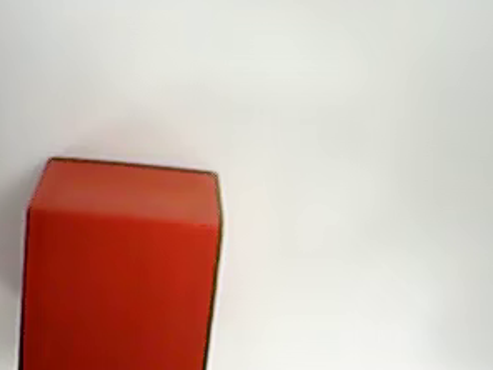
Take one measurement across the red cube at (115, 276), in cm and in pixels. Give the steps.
Physical size ≈ 1.9 cm
Opposite edges: (26, 269), (213, 285)
Apparent size = √((213 − 26)² + (285 − 269)²) = 188 px
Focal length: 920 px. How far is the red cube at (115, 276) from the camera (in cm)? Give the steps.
Depth = focal length × physical size / apparent size = 920 × 1.9 / 188 = 9.3 cm
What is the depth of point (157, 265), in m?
0.091
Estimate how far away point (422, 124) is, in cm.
10.2
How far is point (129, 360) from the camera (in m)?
0.094
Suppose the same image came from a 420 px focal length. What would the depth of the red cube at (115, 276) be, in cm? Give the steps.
Depth = focal length × physical size / apparent size = 420 × 1.9 / 188 = 4.2 cm
